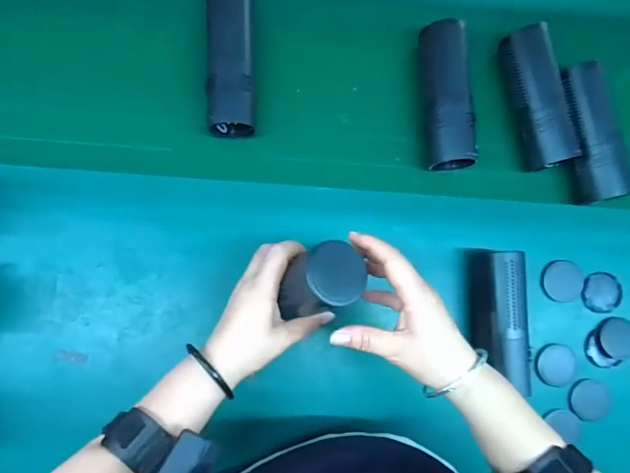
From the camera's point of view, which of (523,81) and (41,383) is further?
(523,81)

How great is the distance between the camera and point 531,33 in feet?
1.88

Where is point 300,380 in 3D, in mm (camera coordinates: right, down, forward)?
(-18, 175, 533)

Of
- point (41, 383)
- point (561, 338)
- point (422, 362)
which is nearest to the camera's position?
point (422, 362)

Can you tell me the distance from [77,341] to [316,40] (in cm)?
44.9

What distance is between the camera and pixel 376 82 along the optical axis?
1.894 ft

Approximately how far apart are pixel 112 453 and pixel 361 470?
19.0 cm

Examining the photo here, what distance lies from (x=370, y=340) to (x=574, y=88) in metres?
0.43

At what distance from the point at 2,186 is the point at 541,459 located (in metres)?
0.59

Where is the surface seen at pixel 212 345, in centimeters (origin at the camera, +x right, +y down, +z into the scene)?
(-8.8, 9.4, 37.5)

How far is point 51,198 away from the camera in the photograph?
0.51m

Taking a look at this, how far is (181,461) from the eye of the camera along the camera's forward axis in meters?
0.30

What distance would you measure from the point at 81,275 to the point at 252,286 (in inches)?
9.19

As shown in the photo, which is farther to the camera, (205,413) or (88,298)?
(88,298)

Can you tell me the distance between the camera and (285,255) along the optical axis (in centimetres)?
38.8

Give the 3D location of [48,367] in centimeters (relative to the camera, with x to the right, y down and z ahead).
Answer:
(-29.7, 14.6, 48.1)

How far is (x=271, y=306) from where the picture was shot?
389 millimetres

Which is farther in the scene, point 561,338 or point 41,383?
point 561,338

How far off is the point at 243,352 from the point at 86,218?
0.27m

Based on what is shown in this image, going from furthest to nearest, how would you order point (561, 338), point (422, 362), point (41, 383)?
point (561, 338) → point (41, 383) → point (422, 362)

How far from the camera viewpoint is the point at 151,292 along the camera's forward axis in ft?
1.64

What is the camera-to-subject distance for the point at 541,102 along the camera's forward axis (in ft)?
1.83

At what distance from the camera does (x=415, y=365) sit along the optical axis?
1.150ft
